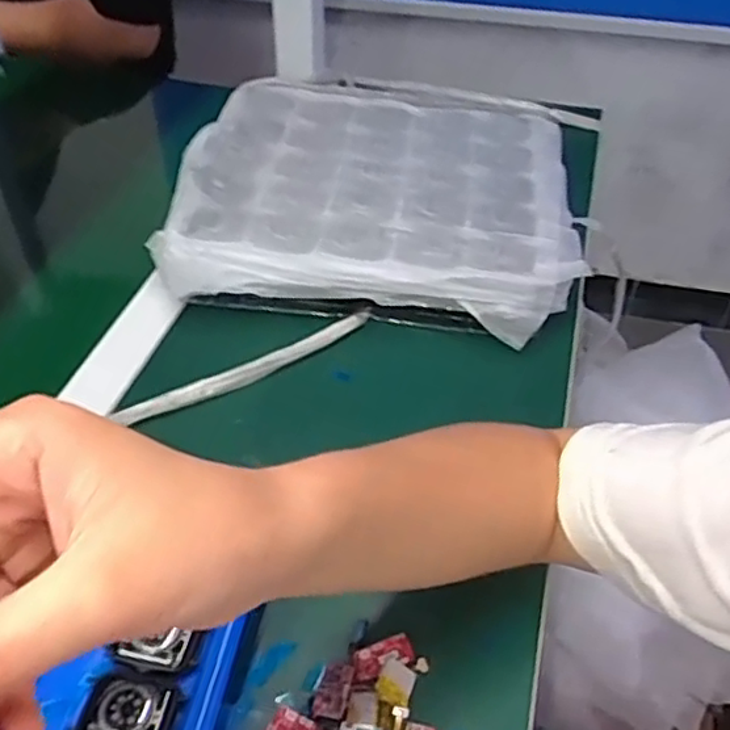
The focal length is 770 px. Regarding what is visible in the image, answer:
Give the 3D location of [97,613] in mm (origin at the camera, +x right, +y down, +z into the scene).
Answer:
(-64, 59, 184)

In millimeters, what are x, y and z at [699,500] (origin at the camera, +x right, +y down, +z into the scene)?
(133, 54, 307)

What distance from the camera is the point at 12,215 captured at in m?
0.940

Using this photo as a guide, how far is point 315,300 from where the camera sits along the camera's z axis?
0.547m

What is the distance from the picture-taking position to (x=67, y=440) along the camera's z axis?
0.661 feet

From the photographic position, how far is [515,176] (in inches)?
23.74

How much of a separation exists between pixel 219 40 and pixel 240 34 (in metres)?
0.035

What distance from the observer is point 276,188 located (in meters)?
0.585

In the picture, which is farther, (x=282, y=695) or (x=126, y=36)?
(x=126, y=36)

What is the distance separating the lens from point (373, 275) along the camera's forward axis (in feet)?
1.753

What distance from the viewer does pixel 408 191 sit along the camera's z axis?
1.921 ft

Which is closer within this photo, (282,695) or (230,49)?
(282,695)

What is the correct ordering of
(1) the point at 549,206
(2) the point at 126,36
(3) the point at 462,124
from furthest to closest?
1. (2) the point at 126,36
2. (3) the point at 462,124
3. (1) the point at 549,206

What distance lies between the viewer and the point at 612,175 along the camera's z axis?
118.3cm

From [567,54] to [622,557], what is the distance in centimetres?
86.6

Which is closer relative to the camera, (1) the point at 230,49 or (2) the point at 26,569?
(2) the point at 26,569

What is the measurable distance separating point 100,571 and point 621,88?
1048 mm

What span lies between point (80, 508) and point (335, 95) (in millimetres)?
548

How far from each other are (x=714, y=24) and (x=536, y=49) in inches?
8.91

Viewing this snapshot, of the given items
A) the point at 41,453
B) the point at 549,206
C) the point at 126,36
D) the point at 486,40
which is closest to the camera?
the point at 41,453

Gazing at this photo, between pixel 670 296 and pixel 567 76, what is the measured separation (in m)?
0.468

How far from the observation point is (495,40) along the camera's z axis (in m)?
1.056

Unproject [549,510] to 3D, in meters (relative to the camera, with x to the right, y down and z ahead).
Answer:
(0.087, 0.068, 0.364)
